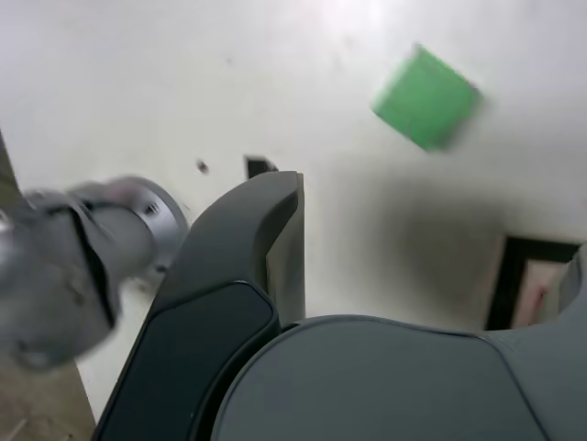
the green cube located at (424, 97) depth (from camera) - 19.6 cm
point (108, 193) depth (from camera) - 31.3 cm
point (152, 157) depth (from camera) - 31.3 cm
